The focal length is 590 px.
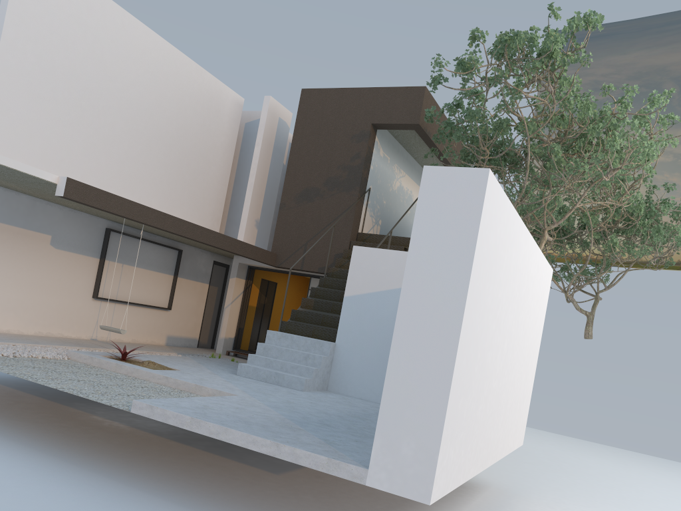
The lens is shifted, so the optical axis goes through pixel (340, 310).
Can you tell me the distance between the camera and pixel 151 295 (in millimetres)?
11808

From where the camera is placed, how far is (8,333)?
30.3ft

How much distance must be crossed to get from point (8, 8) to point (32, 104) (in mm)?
1320

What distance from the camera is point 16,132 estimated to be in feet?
29.0

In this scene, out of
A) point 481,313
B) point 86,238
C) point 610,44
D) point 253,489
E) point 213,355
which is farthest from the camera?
point 610,44

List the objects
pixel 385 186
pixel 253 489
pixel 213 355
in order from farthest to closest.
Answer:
pixel 385 186 > pixel 213 355 > pixel 253 489

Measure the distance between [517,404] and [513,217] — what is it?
8.71ft

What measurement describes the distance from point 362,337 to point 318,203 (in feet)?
13.3

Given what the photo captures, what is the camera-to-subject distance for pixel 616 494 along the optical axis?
8.91m

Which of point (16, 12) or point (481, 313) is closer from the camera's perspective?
point (481, 313)

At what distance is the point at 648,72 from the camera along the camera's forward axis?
2024 cm

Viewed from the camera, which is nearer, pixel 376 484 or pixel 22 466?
pixel 376 484

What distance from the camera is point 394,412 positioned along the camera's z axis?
419 centimetres

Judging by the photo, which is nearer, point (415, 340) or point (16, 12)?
point (415, 340)

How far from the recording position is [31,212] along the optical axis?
926 cm

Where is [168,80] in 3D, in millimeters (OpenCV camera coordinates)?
(-3328, -4466, 11365)

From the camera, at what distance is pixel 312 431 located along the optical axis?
5322 mm

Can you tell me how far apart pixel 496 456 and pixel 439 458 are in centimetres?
228

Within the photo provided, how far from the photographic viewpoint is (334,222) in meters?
11.6

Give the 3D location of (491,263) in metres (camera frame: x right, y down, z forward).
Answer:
(1.18, -0.37, 4.57)

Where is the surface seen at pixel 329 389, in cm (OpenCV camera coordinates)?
(-17, 119, 889)

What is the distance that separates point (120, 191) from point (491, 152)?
6.66 meters

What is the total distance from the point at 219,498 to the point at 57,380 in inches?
88.6
